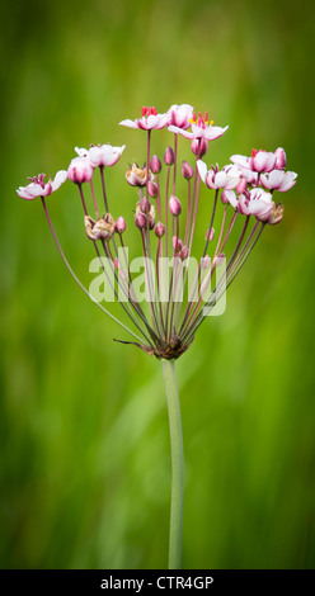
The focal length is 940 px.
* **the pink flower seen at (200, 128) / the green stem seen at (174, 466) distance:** 146 millimetres
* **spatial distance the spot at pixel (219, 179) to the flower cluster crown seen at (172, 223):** 35 millimetres
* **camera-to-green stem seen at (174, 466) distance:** 394 millimetres
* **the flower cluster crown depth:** 423 millimetres
